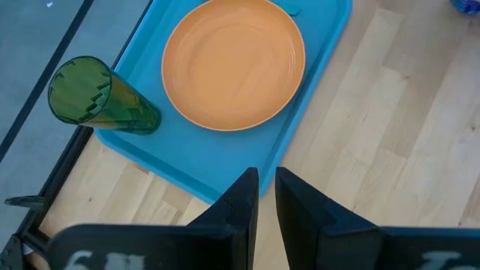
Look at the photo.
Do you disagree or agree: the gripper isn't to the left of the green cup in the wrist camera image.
agree

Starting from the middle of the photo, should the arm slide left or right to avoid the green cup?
right

